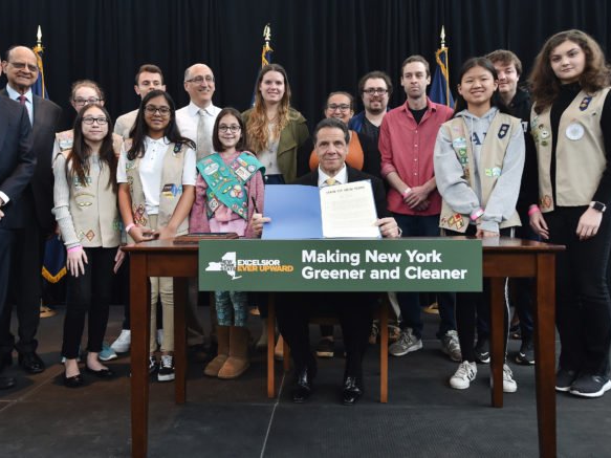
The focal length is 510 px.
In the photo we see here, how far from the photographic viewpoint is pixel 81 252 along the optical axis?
2.47 m

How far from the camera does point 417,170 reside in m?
2.89

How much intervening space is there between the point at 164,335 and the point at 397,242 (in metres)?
1.55

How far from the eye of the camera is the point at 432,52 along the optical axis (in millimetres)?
4689

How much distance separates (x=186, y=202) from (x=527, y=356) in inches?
80.5

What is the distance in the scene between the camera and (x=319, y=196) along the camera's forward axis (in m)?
1.89

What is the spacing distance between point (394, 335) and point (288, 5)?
3.23 meters

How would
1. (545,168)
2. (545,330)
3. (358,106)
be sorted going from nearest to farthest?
1. (545,330)
2. (545,168)
3. (358,106)

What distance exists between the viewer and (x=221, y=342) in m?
2.82

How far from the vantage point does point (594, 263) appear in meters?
2.27

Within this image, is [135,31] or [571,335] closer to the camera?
[571,335]

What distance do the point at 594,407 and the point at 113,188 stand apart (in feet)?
8.14

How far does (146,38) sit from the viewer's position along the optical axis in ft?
15.7

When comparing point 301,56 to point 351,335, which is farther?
point 301,56

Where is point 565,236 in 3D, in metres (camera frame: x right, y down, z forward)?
(1.20, 0.03, 2.33)

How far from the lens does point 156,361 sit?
287 cm

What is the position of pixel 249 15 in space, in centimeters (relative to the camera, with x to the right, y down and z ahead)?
(-52, -201, 477)

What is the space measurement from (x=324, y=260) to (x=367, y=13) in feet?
12.5

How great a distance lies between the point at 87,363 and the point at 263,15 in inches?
138

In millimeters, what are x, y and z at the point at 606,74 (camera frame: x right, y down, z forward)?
(1362, -697, 2286)

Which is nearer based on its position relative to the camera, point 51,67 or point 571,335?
point 571,335

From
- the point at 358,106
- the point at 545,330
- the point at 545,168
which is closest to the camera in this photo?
the point at 545,330

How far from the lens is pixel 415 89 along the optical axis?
9.76 ft
